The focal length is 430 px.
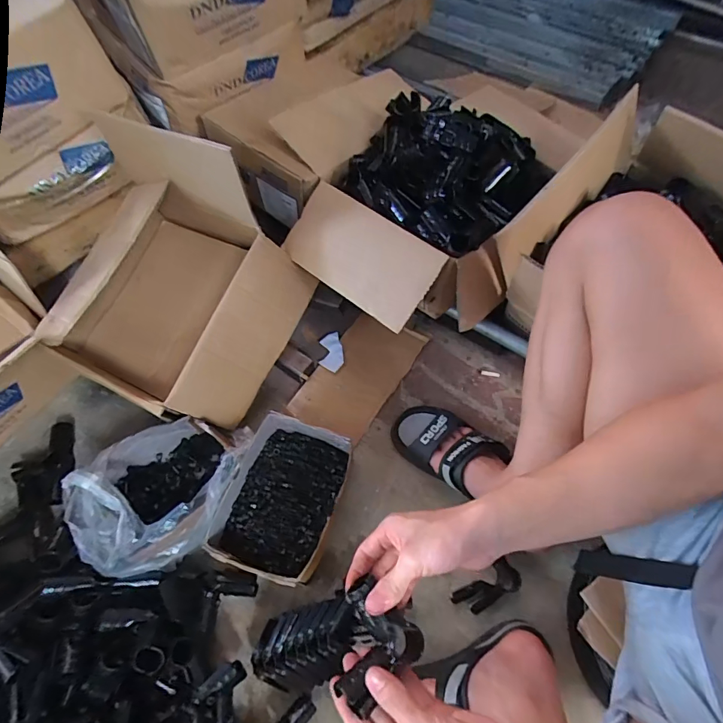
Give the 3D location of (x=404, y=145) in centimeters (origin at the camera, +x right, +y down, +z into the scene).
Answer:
(6.5, -32.9, 65.0)

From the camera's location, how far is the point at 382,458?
716mm

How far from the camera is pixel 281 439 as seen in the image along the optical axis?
2.254ft

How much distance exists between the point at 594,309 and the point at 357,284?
33.5 cm

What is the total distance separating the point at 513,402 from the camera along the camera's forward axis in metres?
0.75

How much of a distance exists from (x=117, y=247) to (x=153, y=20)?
36.9 centimetres

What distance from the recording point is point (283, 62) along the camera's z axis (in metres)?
0.89

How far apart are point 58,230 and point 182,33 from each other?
16.38 inches

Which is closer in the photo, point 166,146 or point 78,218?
point 166,146

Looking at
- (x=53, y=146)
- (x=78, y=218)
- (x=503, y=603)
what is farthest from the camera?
(x=78, y=218)

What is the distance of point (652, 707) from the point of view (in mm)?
377

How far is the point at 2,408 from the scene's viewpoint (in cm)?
70.0

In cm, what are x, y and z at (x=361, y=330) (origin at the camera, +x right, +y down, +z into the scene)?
(-0.1, -6.1, 83.0)

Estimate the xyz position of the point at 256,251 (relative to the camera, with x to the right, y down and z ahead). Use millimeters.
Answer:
(-167, -175, 679)

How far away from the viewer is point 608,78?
1140 millimetres

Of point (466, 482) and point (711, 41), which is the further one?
point (711, 41)

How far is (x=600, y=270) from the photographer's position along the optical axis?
0.42m

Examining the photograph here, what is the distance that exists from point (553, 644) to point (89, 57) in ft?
3.59

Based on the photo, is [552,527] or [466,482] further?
[466,482]

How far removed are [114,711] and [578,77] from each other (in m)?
1.64

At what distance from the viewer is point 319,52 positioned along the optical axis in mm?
1007

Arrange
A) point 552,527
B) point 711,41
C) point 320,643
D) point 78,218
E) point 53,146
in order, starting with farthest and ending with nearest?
point 711,41 → point 78,218 → point 53,146 → point 320,643 → point 552,527

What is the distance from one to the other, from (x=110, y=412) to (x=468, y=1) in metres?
1.78
